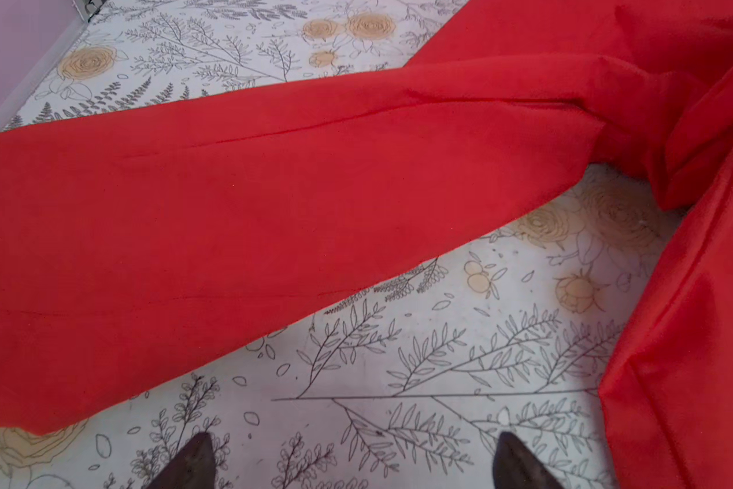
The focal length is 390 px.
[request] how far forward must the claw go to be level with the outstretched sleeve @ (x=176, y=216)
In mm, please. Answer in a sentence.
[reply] It's 116 mm.
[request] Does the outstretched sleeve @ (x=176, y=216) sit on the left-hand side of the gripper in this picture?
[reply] Yes.
